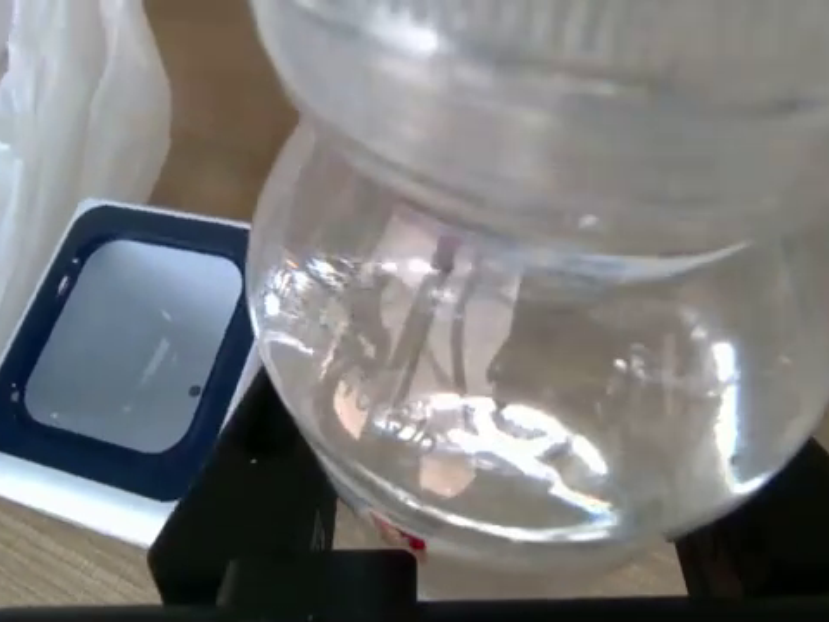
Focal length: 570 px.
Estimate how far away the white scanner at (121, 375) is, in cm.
17.6
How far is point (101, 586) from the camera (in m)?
0.20
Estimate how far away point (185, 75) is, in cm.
34.2
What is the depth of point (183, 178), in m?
0.30
